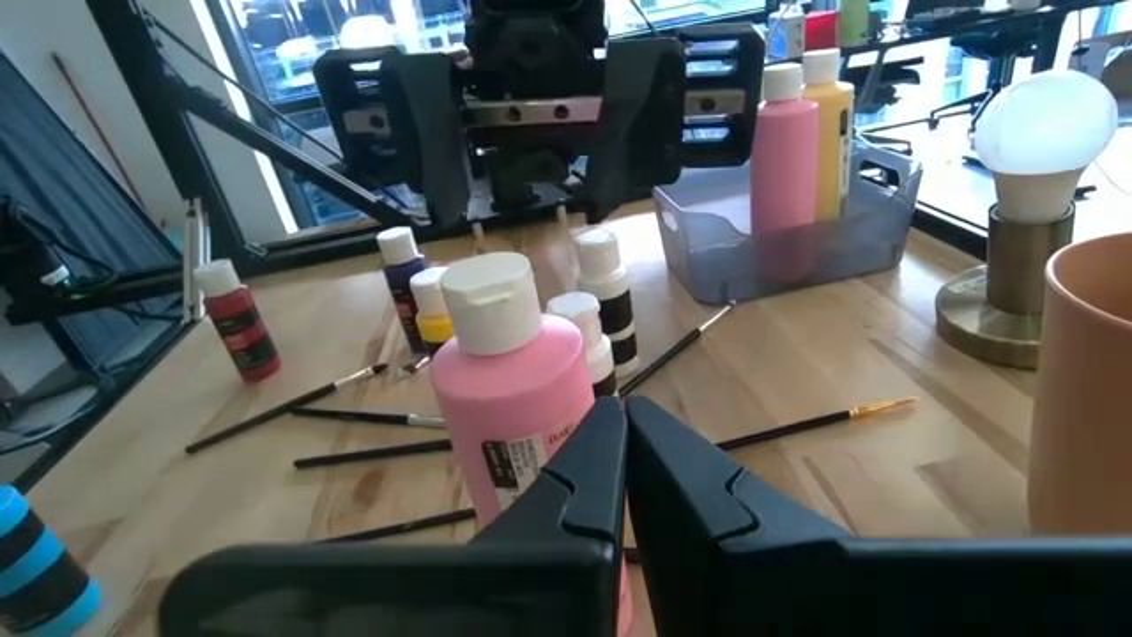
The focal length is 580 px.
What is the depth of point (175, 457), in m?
0.400
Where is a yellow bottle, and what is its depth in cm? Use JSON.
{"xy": [826, 91], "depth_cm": 43.9}
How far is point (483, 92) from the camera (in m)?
0.245
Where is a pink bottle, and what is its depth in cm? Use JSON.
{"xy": [513, 388], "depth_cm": 16.3}
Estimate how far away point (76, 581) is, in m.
0.282
